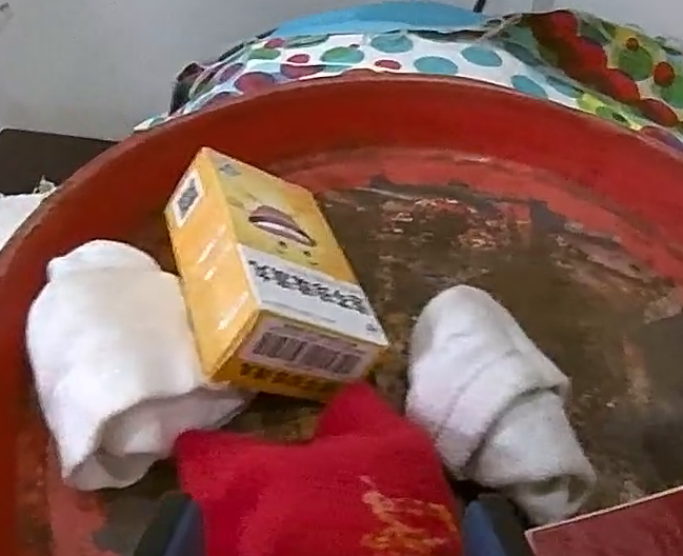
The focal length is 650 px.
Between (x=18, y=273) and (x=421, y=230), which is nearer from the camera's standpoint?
(x=18, y=273)

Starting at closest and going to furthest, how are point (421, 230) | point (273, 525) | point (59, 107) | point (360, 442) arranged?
point (273, 525), point (360, 442), point (421, 230), point (59, 107)

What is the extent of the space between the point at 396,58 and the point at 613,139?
0.131 m

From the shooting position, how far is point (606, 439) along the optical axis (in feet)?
0.667

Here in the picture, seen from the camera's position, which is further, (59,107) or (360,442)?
(59,107)

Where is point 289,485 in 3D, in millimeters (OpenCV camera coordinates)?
(-12, 47, 139)

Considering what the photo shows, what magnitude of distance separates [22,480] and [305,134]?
7.96 inches

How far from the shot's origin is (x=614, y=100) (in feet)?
1.231

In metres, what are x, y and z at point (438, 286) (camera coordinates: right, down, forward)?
(0.038, 0.003, 0.254)

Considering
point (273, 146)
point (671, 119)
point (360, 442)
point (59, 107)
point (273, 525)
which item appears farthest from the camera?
point (59, 107)

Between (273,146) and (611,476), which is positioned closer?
(611,476)

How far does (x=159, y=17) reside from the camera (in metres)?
0.508

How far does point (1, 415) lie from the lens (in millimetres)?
184

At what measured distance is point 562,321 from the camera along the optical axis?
24.3 cm

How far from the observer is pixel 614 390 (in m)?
0.218

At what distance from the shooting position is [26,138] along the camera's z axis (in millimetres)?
616

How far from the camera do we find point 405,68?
34.3cm

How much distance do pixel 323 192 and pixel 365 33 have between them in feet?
0.441

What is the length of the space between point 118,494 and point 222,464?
1.95 inches

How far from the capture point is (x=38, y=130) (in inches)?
25.24

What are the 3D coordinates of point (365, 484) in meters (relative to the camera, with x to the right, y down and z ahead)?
(0.005, 0.045, 0.135)

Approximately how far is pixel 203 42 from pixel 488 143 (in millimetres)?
302

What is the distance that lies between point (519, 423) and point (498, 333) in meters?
0.028
